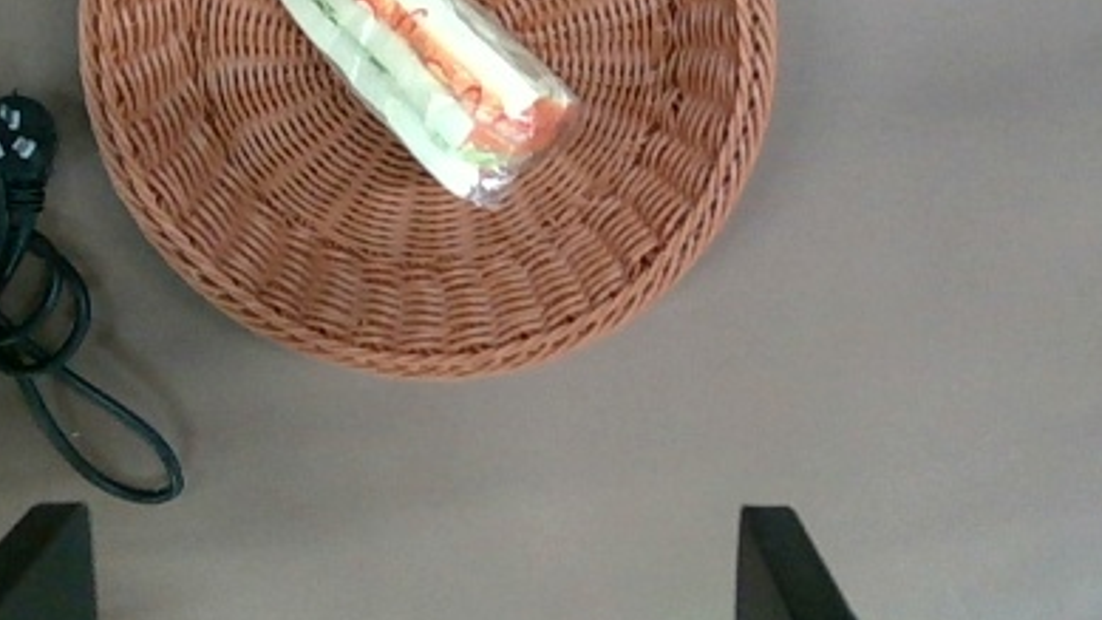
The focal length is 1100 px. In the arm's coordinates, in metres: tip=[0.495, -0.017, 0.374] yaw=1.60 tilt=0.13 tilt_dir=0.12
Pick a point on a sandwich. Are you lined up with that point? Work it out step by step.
Sandwich: at (423, 52)
Going straight down, the gripper lands at: (460, 118)
Error right in the picture ≈ -0.014 m
Error up in the picture ≈ 0.020 m
Picture right, in the arm's axes = (cos(yaw), sin(yaw)) = (cos(1.60), sin(1.60)) = (-0.029, 1.000)
Picture up, in the arm's axes = (-sin(yaw), cos(yaw)) = (-1.000, -0.029)
Move = error right * picture right + error up * picture up = -0.014 * (-0.029, 1.000) + 0.020 * (-1.000, -0.029) = (-0.020, -0.015) m
Target = tip + move = (0.495, -0.017) + (-0.020, -0.015) = (0.475, -0.032) m
Length of the move = sqrt((-0.020)^2 + (-0.015)^2) = 0.025 m
Lined up (within 0.02 m)? 0.025 >= 0.02, so no
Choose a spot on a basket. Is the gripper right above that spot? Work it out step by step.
Basket: at (219, 199)
Going straight down, the gripper lands at: (460, 118)
Error right in the picture ≈ -0.117 m
Error up in the picture ≈ -0.063 m
Picture right, in the arm's axes = (cos(yaw), sin(yaw)) = (cos(1.60), sin(1.60)) = (-0.029, 1.000)
Picture up, in the arm's axes = (-sin(yaw), cos(yaw)) = (-1.000, -0.029)
Move = error right * picture right + error up * picture up = -0.117 * (-0.029, 1.000) + (-0.063) * (-1.000, -0.029) = (0.066, -0.115) m
Target = tip + move = (0.495, -0.017) + (0.066, -0.115) = (0.561, -0.132) m
Length of the move = sqrt(0.066^2 + (-0.115)^2) = 0.133 m
Lined up (within 0.02 m)? 0.133 >= 0.02, so no
